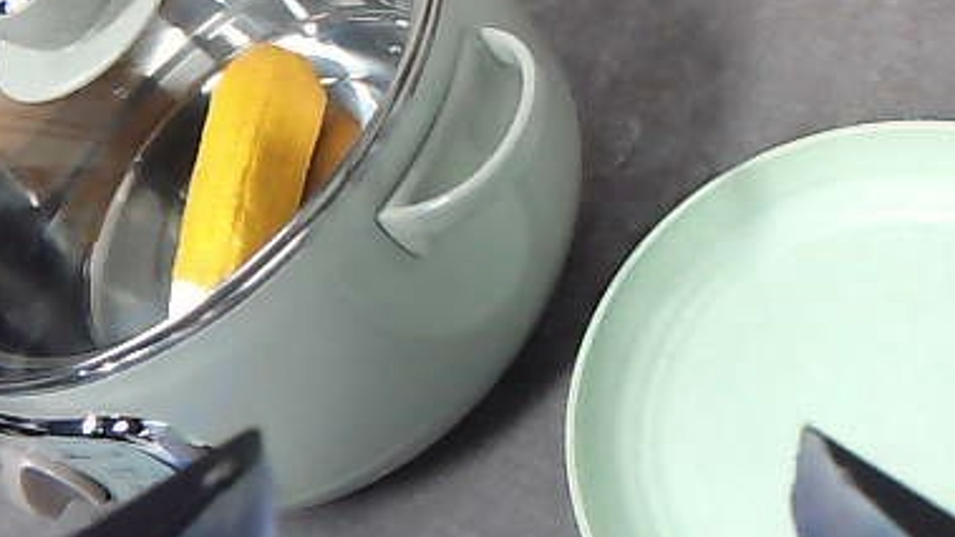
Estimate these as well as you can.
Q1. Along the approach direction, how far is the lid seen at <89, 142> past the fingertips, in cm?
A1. 34.7 cm.

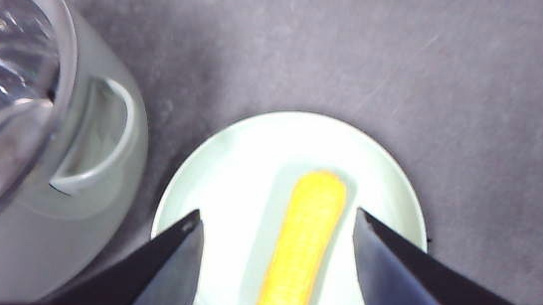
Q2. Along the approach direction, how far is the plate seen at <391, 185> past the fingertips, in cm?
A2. 18.9 cm.

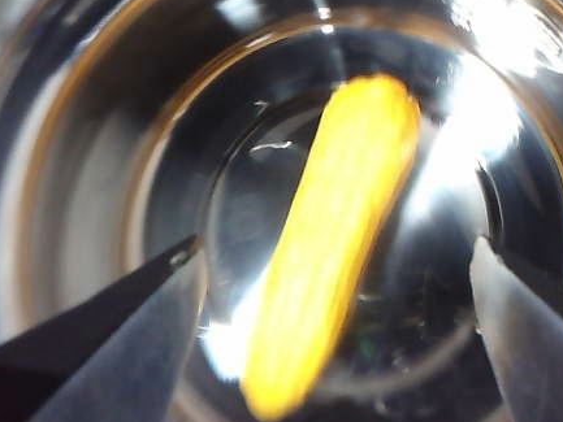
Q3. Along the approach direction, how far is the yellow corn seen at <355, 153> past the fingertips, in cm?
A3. 8.6 cm.

